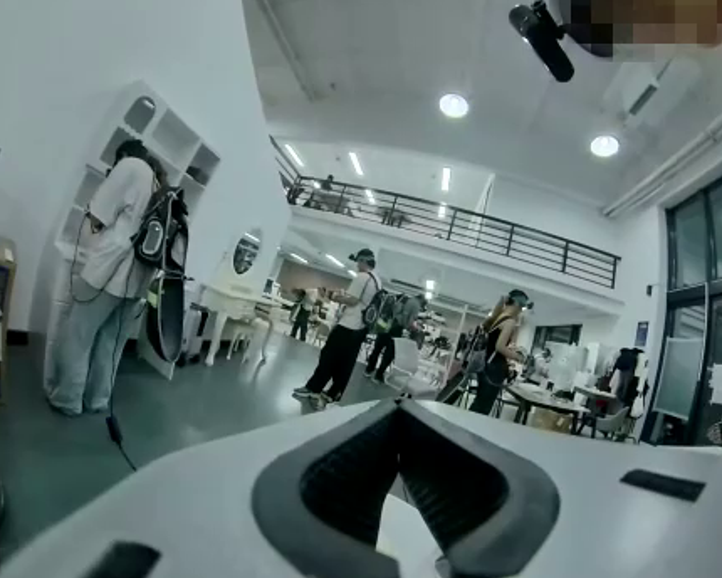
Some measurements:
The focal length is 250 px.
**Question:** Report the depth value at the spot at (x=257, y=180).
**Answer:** 270 centimeters

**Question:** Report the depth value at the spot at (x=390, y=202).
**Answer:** 550 centimeters

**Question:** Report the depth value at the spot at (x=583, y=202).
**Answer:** 433 centimeters

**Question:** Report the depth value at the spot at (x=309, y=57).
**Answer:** 446 centimeters

